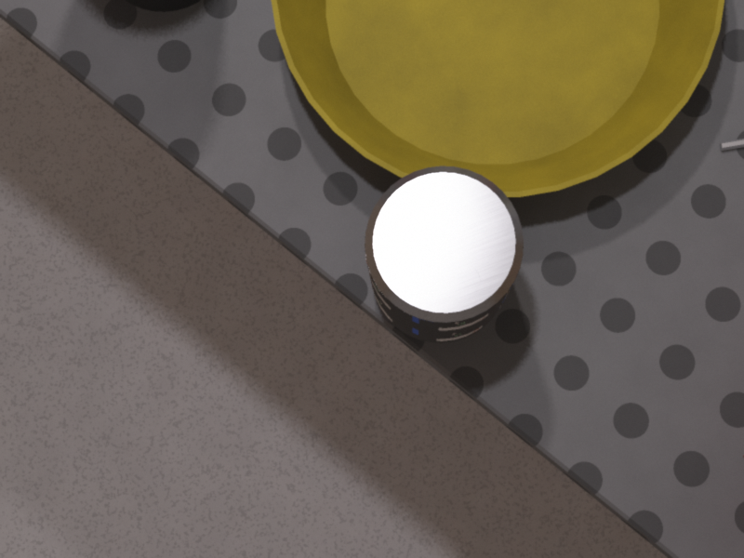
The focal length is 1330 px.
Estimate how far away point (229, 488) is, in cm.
153.4
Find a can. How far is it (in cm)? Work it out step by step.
Pixel: (443, 252)
Edge pixels: (368, 270), (522, 236)
Size in pixels = sqrt((522 - 368)^2 + (270 - 236)^2) = 158 px
Actual size: about 7.3 cm
Depth = focal length * actual size / size in pixels = 1330 * 7.3 / 158 = 61.4 cm
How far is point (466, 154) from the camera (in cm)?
72.8
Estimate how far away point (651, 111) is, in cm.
70.2
